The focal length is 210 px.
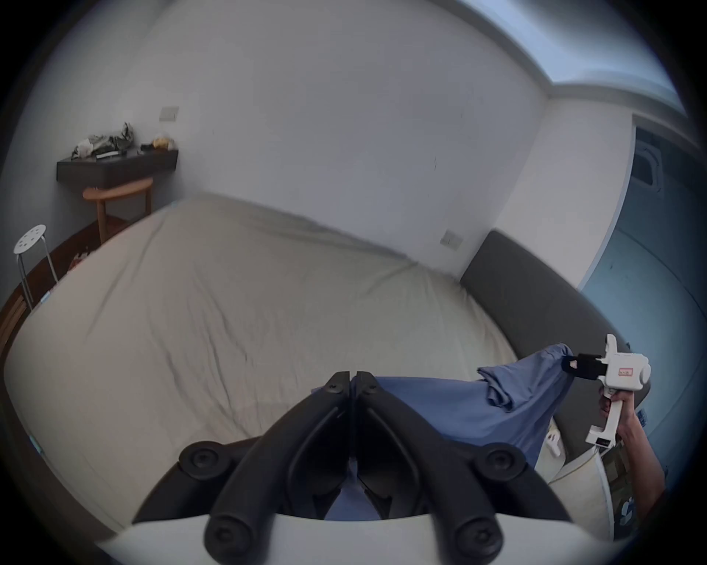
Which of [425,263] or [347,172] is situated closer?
[347,172]

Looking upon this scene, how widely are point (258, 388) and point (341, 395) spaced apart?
0.377 m

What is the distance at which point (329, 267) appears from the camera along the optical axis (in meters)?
0.873

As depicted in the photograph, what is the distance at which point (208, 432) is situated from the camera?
0.813 feet

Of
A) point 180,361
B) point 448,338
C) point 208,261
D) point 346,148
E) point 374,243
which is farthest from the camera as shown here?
point 374,243

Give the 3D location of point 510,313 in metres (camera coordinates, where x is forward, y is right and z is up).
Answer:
(1.008, 0.930, -0.176)

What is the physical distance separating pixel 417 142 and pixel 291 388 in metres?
1.329

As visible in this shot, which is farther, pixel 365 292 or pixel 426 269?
pixel 426 269

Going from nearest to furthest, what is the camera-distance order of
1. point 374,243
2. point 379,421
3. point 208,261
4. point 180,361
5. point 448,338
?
point 379,421
point 180,361
point 208,261
point 448,338
point 374,243

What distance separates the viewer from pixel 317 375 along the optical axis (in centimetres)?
45.1

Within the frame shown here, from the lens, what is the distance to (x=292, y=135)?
0.958 metres

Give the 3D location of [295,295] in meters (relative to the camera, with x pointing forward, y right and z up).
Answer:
(0.652, -0.185, -0.037)

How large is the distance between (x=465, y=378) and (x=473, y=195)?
1.182m

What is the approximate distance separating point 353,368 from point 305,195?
3.372 feet

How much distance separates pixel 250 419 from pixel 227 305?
1.011ft

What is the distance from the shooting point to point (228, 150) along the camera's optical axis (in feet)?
3.093

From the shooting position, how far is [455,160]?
107.8cm

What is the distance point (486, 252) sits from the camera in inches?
51.82

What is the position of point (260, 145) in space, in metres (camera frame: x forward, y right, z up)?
(0.962, -0.539, 0.802)

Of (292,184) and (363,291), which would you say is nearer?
(363,291)

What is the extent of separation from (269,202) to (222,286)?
2.658ft

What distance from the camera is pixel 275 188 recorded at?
111.5 cm

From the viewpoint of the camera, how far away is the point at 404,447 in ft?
0.174
